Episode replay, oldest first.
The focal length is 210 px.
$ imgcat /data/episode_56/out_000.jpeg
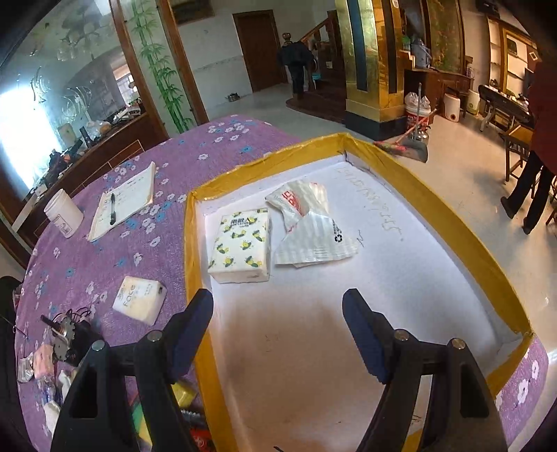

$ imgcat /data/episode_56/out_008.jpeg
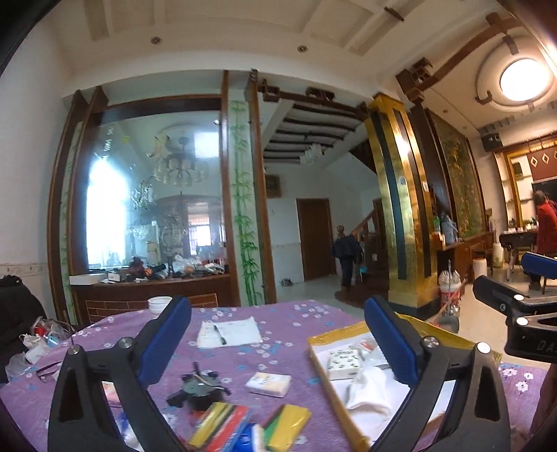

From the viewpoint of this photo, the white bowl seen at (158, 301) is 55.9 centimeters away.
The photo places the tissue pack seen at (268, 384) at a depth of 28.5 centimeters.
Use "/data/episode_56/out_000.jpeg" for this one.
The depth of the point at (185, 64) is 78.3 centimeters.
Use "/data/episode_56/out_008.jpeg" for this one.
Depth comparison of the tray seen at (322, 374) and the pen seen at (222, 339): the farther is the pen.
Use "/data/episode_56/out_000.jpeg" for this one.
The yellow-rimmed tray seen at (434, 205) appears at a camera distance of 16.1 centimeters.
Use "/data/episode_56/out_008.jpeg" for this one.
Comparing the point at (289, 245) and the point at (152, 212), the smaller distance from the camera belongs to the point at (152, 212).
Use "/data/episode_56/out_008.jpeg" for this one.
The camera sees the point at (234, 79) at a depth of 155.3 centimeters.
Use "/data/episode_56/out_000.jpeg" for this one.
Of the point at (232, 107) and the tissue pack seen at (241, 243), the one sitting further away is the point at (232, 107).
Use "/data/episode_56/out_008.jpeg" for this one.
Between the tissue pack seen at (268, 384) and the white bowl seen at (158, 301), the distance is 44.5 centimeters.
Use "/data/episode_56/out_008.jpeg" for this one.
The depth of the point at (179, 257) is 134.0 centimeters.
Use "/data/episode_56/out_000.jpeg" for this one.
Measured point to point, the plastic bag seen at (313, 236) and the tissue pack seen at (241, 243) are 6.5 centimeters apart.
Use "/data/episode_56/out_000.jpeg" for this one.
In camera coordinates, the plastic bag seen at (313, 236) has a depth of 17.0 centimeters.
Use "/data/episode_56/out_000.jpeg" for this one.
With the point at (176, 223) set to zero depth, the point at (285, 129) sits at 194.8 centimeters.
